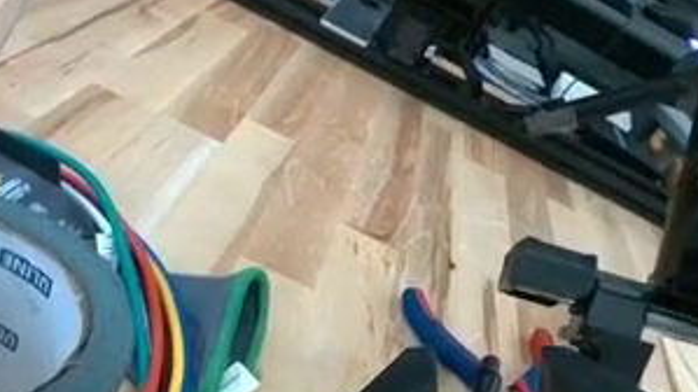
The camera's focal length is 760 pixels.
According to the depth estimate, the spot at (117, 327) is 8.8 inches from the camera.
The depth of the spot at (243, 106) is 22.3 inches.
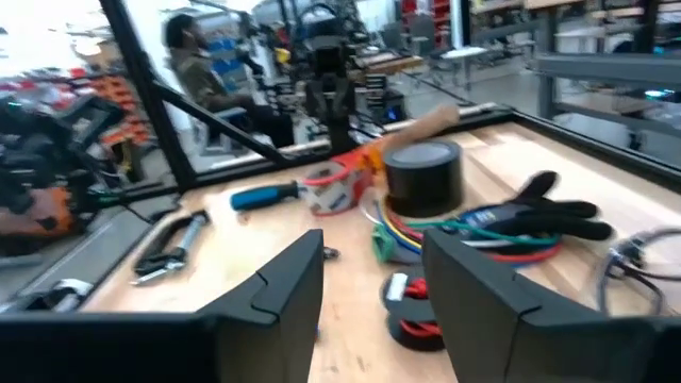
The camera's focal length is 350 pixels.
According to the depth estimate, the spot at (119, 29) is 25.0 inches from the camera.
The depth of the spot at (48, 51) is 160.6 inches.
